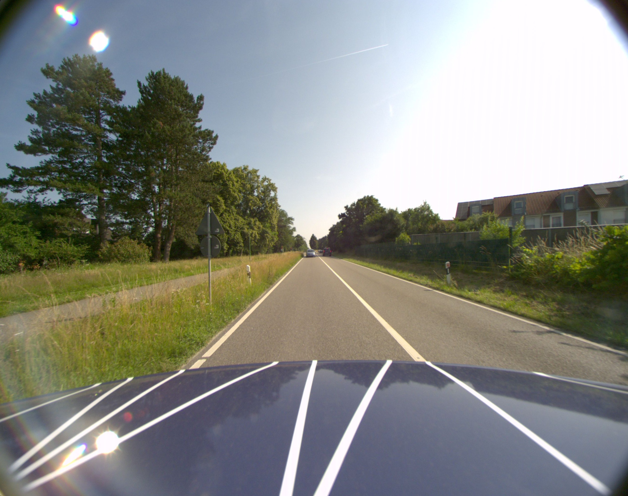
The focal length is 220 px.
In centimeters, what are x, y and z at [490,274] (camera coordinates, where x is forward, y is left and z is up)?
(919, -729, -100)

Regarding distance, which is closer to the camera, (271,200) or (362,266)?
(362,266)

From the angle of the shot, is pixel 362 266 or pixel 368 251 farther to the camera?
pixel 368 251

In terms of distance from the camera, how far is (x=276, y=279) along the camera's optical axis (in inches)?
465

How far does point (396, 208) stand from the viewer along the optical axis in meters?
38.3

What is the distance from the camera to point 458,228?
99.3 ft

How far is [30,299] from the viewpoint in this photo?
6.87 metres

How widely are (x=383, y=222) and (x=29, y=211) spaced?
38.9 m

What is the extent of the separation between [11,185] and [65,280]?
1643 cm

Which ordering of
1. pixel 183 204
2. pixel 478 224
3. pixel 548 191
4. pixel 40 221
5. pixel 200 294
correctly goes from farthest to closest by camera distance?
pixel 548 191 → pixel 478 224 → pixel 183 204 → pixel 40 221 → pixel 200 294

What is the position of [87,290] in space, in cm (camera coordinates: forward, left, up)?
(854, 881, -154)

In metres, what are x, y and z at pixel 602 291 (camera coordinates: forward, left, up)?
(4.68, -6.10, -0.87)

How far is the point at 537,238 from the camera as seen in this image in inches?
997

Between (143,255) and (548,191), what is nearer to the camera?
(143,255)

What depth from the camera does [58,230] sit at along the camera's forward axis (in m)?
17.3

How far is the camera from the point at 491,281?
28.6 ft

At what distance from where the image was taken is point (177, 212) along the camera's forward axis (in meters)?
21.0

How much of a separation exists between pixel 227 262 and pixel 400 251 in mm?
17952

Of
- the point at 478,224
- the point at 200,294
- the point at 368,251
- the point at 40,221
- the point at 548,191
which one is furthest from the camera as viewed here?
the point at 548,191

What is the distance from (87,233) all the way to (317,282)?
1942 cm

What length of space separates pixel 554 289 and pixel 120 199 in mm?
28777

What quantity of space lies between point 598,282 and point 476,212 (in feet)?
130

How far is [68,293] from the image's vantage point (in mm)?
7941
